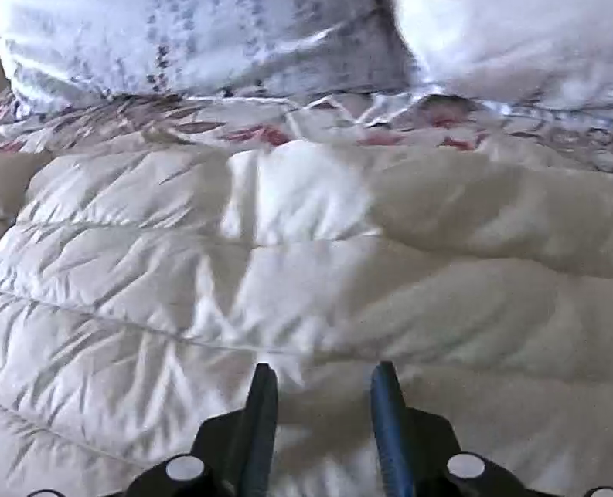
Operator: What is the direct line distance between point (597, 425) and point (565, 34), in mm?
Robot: About 232 mm, straight-line.
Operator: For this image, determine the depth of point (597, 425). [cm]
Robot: I'd say 14.3 cm.
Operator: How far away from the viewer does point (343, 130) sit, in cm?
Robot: Looks like 30.5 cm.
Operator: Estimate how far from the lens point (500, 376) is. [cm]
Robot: About 16.6 cm.
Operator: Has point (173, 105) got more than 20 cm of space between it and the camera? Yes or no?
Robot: Yes.
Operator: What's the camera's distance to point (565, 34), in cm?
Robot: Estimated at 24.5 cm.
